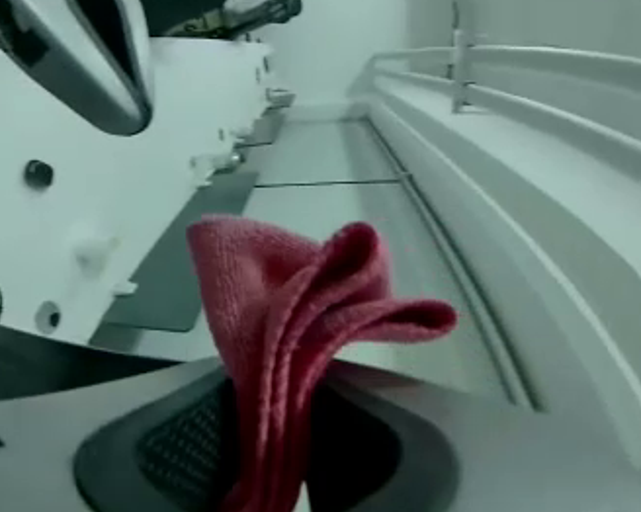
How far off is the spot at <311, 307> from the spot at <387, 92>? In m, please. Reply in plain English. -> The actual distance between the spot at <387, 92> and the spot at <311, 307> is close to 3.105 m.
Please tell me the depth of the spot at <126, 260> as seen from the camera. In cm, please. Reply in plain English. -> The camera sees the spot at <126, 260> at a depth of 68.4 cm.
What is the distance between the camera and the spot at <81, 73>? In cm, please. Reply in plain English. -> The spot at <81, 73> is at a depth of 8.4 cm.
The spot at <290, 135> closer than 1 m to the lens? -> No.
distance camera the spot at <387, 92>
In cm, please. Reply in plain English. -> From the viewpoint of this photo, the spot at <387, 92> is 265.3 cm away.
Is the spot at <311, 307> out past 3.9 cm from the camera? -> Yes.
